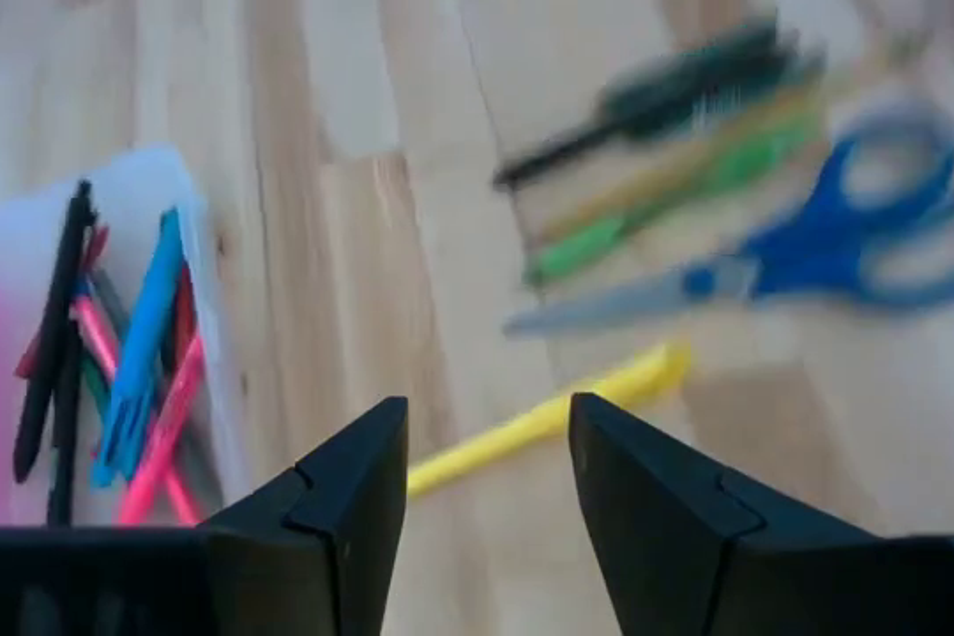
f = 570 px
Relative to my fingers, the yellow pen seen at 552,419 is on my right.
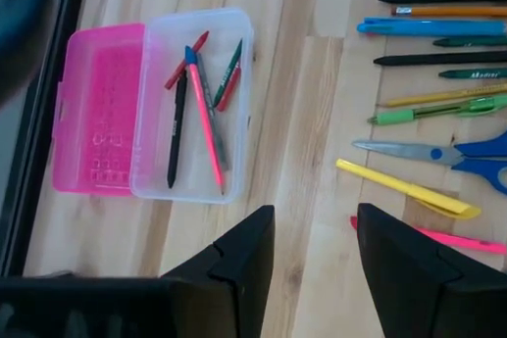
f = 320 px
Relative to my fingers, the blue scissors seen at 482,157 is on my right.
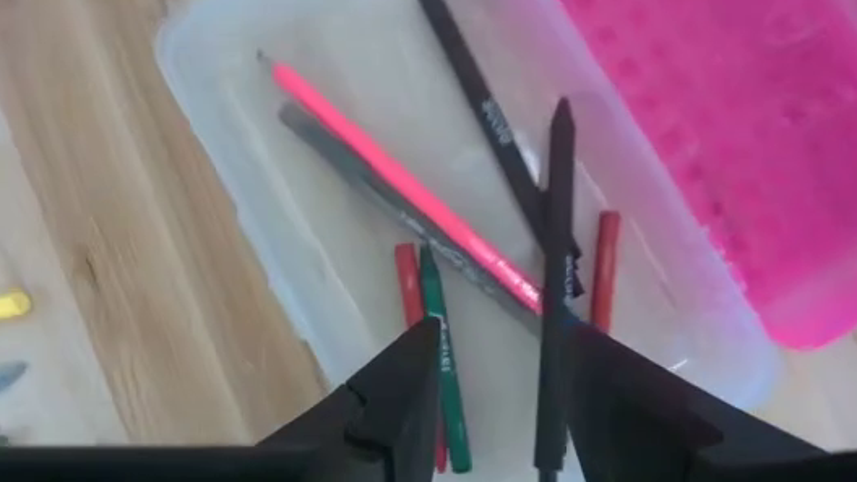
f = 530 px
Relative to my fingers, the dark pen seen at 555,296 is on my right.
